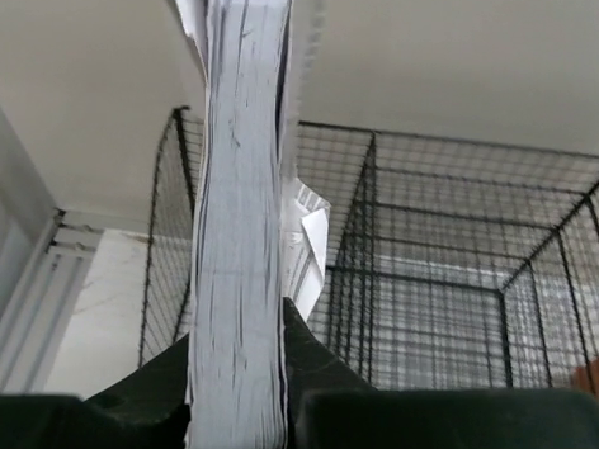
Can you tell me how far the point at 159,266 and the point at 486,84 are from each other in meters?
0.428

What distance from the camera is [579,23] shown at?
0.374 m

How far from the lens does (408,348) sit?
0.600 m

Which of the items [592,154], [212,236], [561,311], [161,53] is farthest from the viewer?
[561,311]

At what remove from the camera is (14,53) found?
45.2cm

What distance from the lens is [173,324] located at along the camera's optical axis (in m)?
0.589

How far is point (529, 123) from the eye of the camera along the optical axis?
17.97 inches

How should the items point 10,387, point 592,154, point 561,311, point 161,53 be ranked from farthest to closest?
point 561,311 > point 10,387 > point 592,154 > point 161,53

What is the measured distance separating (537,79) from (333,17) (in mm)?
175

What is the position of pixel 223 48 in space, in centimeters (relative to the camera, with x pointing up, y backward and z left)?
(2.9, -8.4, 1.3)

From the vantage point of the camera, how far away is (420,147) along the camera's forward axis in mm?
483

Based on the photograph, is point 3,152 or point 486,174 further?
point 3,152

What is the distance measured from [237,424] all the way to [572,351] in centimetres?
64.2

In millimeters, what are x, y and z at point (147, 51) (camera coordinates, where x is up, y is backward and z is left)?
(151, -433, 133)

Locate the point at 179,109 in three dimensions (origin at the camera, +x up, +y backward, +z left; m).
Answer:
(0.106, -0.459, 0.111)

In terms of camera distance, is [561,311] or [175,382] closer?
[175,382]

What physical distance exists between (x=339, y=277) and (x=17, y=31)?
0.425 metres

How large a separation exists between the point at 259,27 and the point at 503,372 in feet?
1.973

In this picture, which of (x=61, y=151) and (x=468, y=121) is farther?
(x=61, y=151)

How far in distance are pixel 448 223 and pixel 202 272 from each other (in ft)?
1.719

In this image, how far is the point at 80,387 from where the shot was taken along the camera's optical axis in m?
0.542

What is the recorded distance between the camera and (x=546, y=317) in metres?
0.633

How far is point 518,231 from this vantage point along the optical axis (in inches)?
22.34
